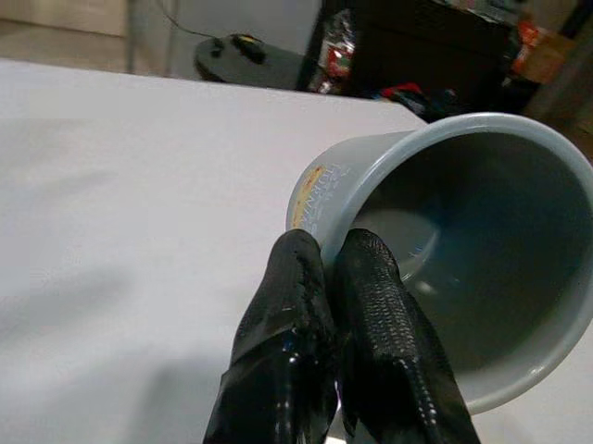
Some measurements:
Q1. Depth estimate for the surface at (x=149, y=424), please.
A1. 17.6 centimetres

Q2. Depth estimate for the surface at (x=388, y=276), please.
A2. 6.9 centimetres

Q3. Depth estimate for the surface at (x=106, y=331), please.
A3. 20.6 centimetres

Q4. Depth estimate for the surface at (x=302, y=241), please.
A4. 7.9 centimetres

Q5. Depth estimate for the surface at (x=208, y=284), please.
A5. 24.9 centimetres

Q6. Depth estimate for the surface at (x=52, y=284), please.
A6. 21.6 centimetres

